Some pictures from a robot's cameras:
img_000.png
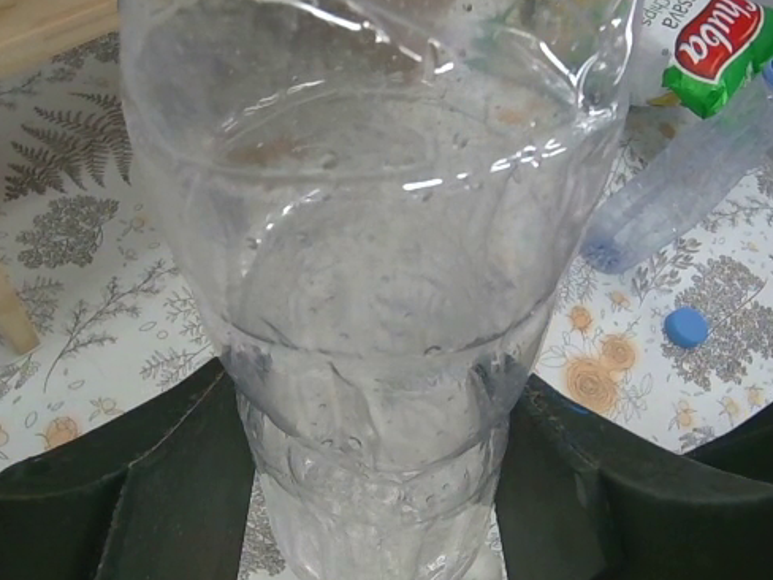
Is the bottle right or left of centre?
right

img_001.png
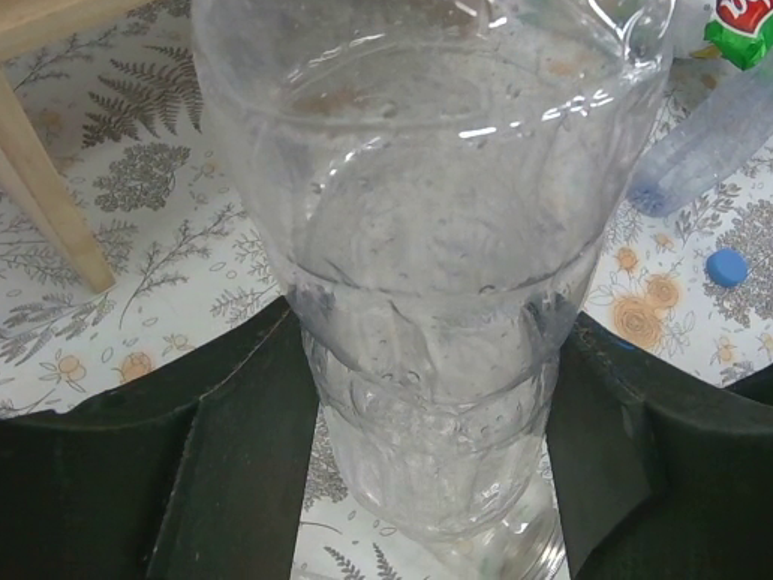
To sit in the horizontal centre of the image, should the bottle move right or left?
left

